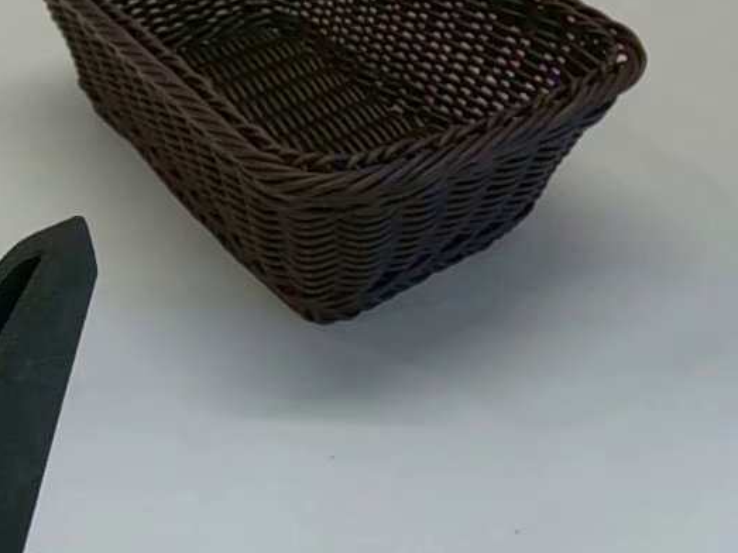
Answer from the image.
How far into the scene is the dark brown basket seen at (316, 51), counting from the camera? Answer in a sentence.
The camera depth at the dark brown basket seen at (316, 51) is 0.544 meters.
What's the as-the-crow-flies distance from pixel (333, 230) to the dark brown basket seen at (316, 51)? Answer in a sentence.
The distance of pixel (333, 230) from the dark brown basket seen at (316, 51) is about 0.235 meters.
How far is pixel (58, 161) from where the picture was taken? Tell me briefly.
The photo places pixel (58, 161) at a depth of 0.489 meters.
How far off is pixel (651, 436) from whoever took this picture? Answer in a sentence.
Relative to the camera, pixel (651, 436) sits at a depth of 0.356 meters.
i need the depth for pixel (215, 114)
Tell me briefly.
Pixel (215, 114) is at a depth of 0.345 meters.
Which one's nearer, pixel (529, 518) or pixel (138, 171)? Answer in a sentence.
Looking at pixel (529, 518) and pixel (138, 171), what sits nearer the lens is pixel (529, 518).
depth of pixel (459, 288)
Answer in a sentence.
The estimated depth of pixel (459, 288) from the camera is 0.419 meters.
